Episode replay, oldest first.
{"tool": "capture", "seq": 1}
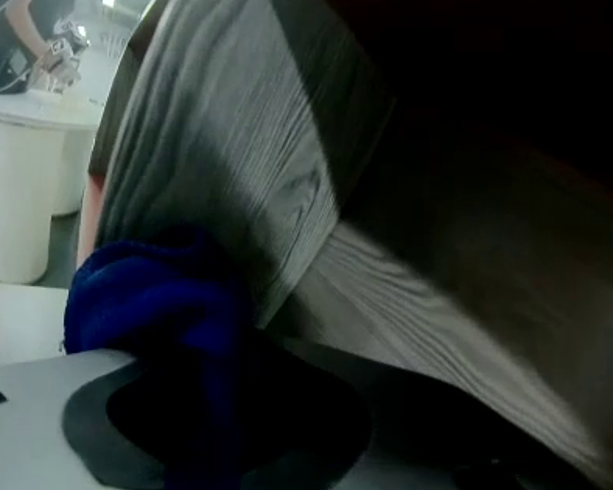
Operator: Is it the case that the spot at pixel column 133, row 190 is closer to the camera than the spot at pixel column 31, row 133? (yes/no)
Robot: Yes.
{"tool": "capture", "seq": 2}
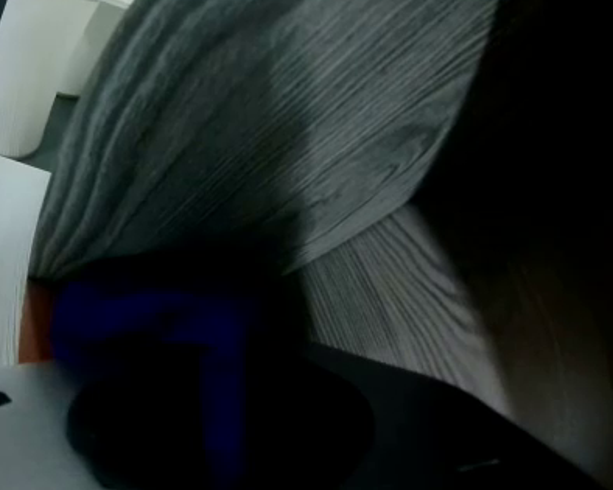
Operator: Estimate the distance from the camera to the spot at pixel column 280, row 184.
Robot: Somewhere near 0.068 m.
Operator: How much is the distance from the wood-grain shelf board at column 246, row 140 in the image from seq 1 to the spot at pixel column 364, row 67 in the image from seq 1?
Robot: It comes to 0.074 m.
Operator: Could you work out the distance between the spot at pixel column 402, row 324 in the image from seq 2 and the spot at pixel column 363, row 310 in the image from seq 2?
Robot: Close to 0.021 m.
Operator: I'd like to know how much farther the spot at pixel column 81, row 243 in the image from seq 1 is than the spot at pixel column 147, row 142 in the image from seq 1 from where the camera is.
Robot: That's about 0.085 m.
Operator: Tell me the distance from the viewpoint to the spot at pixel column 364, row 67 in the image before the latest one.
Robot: The spot at pixel column 364, row 67 in the image before the latest one sits about 0.100 m away.
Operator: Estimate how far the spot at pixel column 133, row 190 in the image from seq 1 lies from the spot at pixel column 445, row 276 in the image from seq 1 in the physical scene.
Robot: Roughly 0.145 m in a straight line.
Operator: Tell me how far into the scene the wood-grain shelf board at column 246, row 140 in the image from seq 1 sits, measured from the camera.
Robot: 0.079 m or so.
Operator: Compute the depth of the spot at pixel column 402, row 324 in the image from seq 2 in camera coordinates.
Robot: Maybe 0.120 m.
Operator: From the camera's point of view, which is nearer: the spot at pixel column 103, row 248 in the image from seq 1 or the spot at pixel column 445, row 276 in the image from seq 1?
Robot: The spot at pixel column 103, row 248 in the image from seq 1 is closer to the camera.
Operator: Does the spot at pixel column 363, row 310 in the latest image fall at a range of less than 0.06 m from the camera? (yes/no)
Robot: No.
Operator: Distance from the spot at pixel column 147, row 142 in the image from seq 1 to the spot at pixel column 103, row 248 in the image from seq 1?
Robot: ~0.053 m
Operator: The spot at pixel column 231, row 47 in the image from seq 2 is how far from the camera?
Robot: It's 0.029 m away.
